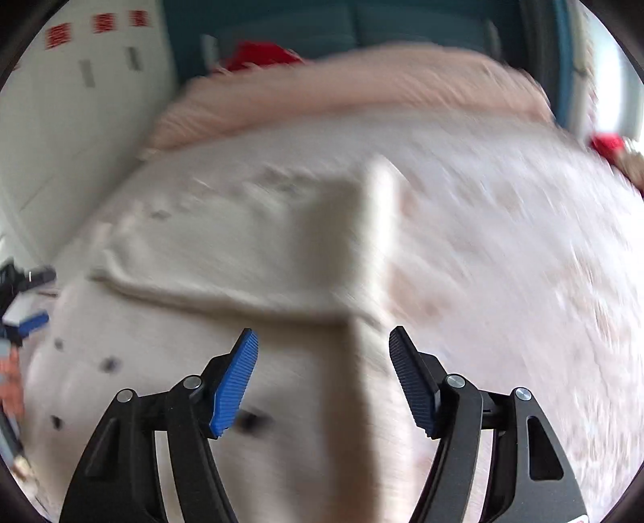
Question: What's the 3D distance the surface at (118, 274) to the surface at (378, 100)? Give it in inches.
Answer: 32.1 inches

Question: From the camera's point of view, is the surface at (284, 361) more than 3 inches away?
Answer: yes

Question: The surface at (284, 361) and the surface at (256, 281): distance? Give it in inches.
Answer: 3.0 inches

Question: Need depth of the surface at (378, 100) from the camera. Give it in inches.
Answer: 25.5 inches

Question: is the surface at (431, 143) further away than 30 inches from cam
Answer: no

Question: Distance of the surface at (349, 70) relative to the surface at (341, 97)? Give it in inches.
Answer: 4.6 inches

Question: Along the viewing direction, how far away is the surface at (256, 281)? Give it in inches.
Answer: 8.1 inches

Question: how far away is the surface at (341, 97) from the camera in this shot
Give it in inches.
Answer: 24.8 inches

